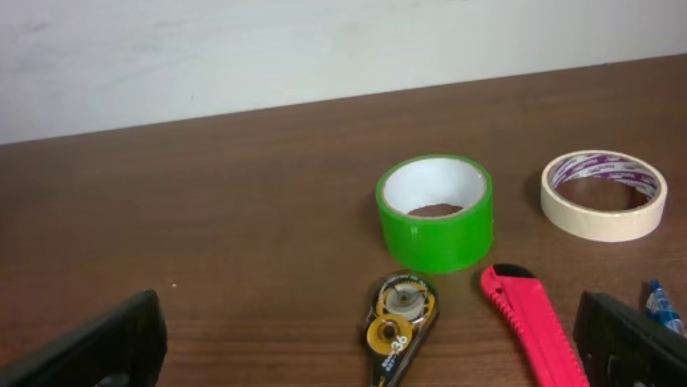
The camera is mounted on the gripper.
Query: In the camera's view, shifting the gripper which way, right or left, would narrow the sideways gap to the green roll?
A. left
B. right
Result: B
Query: Going by the picture, should the red box cutter be shifted right or left to make it less off-centre?
A. right
B. left
Result: B
